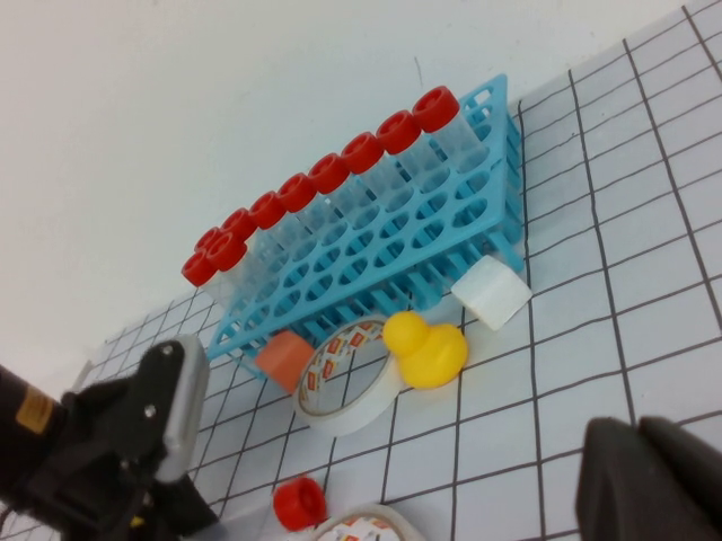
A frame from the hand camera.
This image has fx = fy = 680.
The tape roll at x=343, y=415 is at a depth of 0.412 metres.
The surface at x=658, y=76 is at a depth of 0.479 metres.
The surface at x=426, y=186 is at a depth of 0.473 metres.
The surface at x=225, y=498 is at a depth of 0.452 metres.
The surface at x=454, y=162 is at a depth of 0.461 metres.
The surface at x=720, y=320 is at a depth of 0.312 metres.
